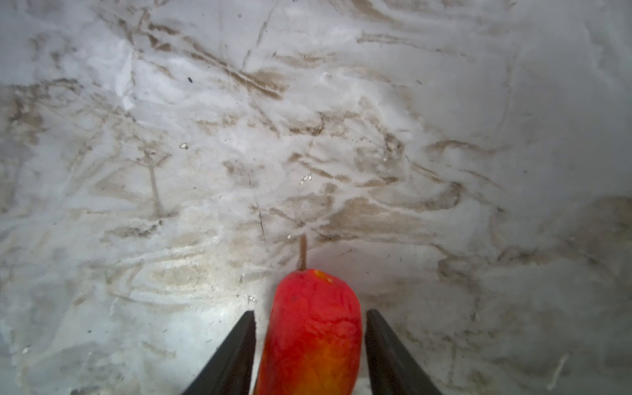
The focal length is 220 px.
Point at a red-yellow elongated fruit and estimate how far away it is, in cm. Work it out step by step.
Pixel: (313, 335)
Opposite edges: (270, 312), (362, 331)
Apparent size = √((362 - 270)² + (331 - 312)²) = 94 px
Actual size ≈ 3.7 cm
Depth = focal length × actual size / apparent size = 220 × 3.7 / 94 = 8.7 cm
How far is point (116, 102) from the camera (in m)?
0.11
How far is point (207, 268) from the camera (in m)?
0.11
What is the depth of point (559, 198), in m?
0.10
